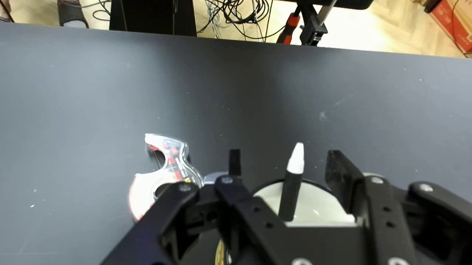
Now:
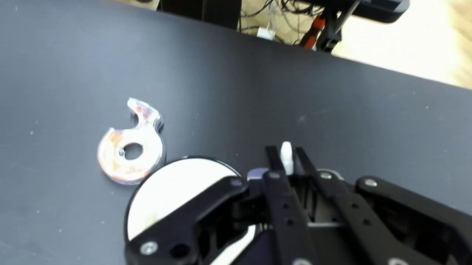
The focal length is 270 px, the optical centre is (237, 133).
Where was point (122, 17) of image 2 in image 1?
[101, 47]
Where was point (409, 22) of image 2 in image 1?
[338, 15]
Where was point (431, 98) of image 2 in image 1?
[420, 71]
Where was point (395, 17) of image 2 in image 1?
[368, 4]
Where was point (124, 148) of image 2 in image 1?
[155, 192]
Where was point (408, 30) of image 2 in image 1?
[339, 22]
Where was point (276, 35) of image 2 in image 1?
hidden
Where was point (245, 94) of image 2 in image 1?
[260, 103]
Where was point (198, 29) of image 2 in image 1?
[188, 45]
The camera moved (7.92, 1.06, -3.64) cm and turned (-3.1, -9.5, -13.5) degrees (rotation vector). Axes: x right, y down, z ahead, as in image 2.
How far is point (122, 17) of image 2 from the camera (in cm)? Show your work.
Match in image 1: (101, 47)
Lens distortion: small
Corrected for the turn = (101, 47) rotated by (3.1, 9.5, 13.5) degrees = (175, 13)
Shift in x = 175 - 122 = 53 px
Pixels from centre = 175 - 237 = -62 px
Depth = (focal length · move right - pixels from centre · move ahead) / shift = (270 · 7.92 - (-62) · (-3.64)) / 53 = (2138.4 - 225.68) / 53 = 1912.72 / 53 = 36.1 cm
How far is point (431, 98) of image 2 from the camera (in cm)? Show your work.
Match in image 1: (420, 71)
Lens distortion: small
Corrected for the turn = (420, 71) rotated by (3.1, 9.5, 13.5) degrees = (510, 103)
Shift in x = 510 - 431 = 79 px
Pixels from centre = 510 - 237 = 273 px
Depth = (focal length · move right - pixels from centre · move ahead) / shift = (270 · 7.92 - 273 · (-3.64)) / 79 = (2138.4 - (-993.72)) / 79 = 3132.12 / 79 = 39.6 cm
